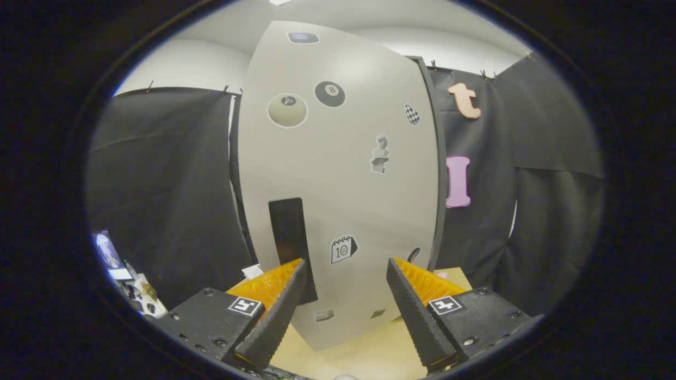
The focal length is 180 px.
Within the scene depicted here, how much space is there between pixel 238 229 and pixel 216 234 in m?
0.178

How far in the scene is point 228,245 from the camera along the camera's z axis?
3.341ft

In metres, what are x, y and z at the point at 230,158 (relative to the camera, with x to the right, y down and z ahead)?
(-0.775, -0.269, 1.102)

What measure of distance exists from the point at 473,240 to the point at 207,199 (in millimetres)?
1748

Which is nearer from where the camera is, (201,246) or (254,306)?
(254,306)

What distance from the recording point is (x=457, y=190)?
0.868 m

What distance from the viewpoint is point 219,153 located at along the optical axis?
1016 mm

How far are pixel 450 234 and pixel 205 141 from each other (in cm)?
173.0

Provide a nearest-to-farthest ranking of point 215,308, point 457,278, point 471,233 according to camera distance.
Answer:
point 215,308, point 457,278, point 471,233

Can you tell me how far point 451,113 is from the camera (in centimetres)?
82.2

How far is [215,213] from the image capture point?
96.9 cm

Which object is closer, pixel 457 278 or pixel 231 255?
pixel 457 278

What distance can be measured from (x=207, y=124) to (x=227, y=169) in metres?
0.415

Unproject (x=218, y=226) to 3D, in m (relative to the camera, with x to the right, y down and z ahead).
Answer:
(-0.800, 0.272, 0.979)

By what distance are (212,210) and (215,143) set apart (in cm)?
52.4

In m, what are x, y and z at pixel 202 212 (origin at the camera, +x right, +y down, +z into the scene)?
(-0.868, 0.154, 0.892)

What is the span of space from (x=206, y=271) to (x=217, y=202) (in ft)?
1.844

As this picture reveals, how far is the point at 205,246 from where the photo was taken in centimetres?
86.9

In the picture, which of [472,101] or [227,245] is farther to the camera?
[227,245]

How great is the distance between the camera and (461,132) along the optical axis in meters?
0.820

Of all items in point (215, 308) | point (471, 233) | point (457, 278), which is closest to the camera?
point (215, 308)

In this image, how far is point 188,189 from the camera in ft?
2.694

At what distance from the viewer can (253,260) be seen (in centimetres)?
116.1
